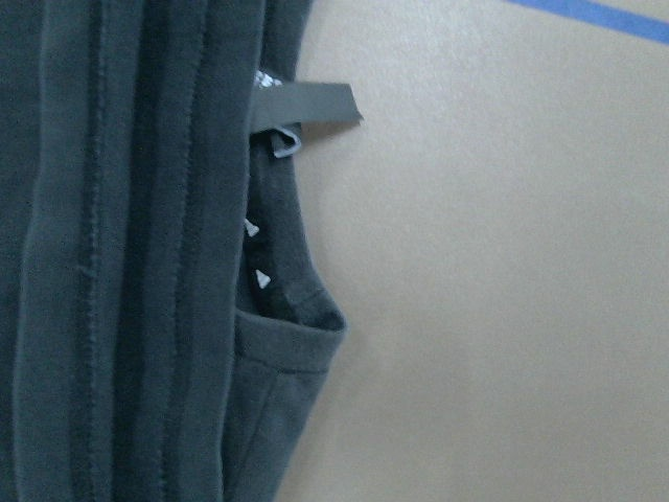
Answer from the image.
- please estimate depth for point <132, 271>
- Close to 16.1 cm.
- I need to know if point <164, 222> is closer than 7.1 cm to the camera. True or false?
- false
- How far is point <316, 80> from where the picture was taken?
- 18.8 cm.
